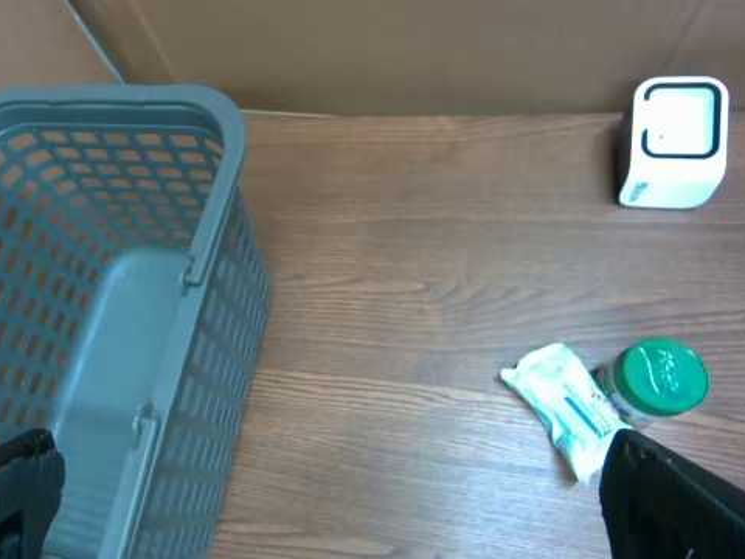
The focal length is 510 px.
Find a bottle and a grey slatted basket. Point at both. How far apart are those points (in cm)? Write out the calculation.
Bottle: at (652, 381), depth ~ 43.1 cm
Grey slatted basket: at (55, 308), depth ~ 59.0 cm
Offset in the image plane ~ 59.7 cm
Depth offset = 59.0 - 43.1 = 15.9 cm
Distance = sqrt(offset in the image plane**2 + depth offset**2) = sqrt(59.7**2 + 15.9**2) = 61.8 cm
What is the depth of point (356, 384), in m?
0.57
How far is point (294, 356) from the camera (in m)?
0.60
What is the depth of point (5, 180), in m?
0.51
